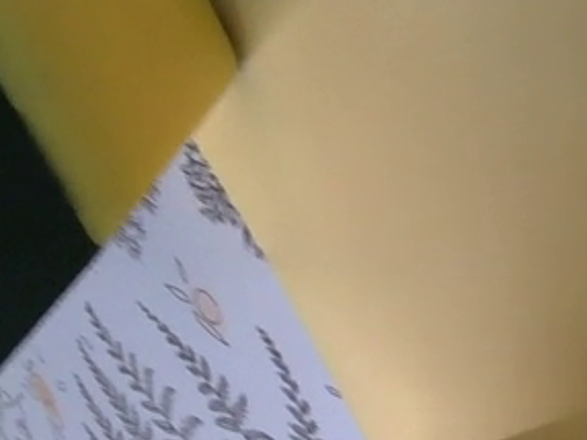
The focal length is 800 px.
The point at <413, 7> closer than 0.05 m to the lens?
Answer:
No.
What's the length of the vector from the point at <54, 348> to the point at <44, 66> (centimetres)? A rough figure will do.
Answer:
Approx. 16 cm.
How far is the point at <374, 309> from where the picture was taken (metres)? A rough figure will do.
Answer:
Approx. 0.12 m.
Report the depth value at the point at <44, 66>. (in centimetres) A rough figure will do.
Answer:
Approx. 9 cm.
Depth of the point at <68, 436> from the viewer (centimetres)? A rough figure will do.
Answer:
Approx. 26 cm.
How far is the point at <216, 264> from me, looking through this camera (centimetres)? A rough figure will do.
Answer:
Approx. 15 cm.
